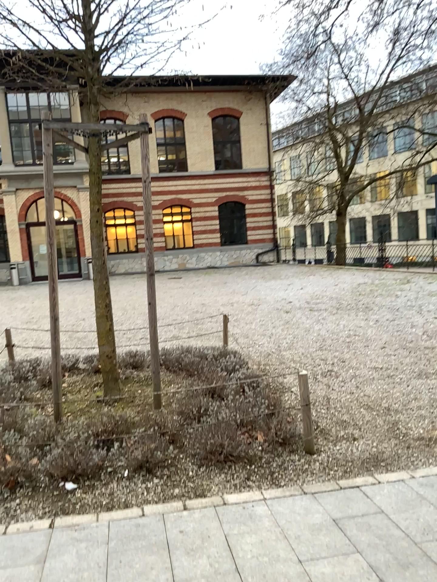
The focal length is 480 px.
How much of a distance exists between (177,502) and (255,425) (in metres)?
1.03

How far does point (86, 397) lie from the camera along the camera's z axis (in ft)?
14.0

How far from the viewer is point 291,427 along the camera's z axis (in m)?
3.70

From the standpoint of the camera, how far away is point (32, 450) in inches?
132

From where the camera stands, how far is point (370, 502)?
277 centimetres

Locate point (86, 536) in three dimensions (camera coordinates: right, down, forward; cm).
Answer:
(-69, 133, 255)

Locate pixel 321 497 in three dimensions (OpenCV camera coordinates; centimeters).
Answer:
(61, 126, 285)

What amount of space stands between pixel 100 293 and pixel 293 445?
216 cm

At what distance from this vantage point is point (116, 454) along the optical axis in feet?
10.9

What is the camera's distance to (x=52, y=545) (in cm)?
247

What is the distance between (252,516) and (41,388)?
8.29 feet

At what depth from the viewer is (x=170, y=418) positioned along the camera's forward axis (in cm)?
380

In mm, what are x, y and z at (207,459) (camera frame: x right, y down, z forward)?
(-74, 1243, 3430)

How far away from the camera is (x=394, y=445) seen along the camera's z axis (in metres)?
3.52

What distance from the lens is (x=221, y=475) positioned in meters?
3.20
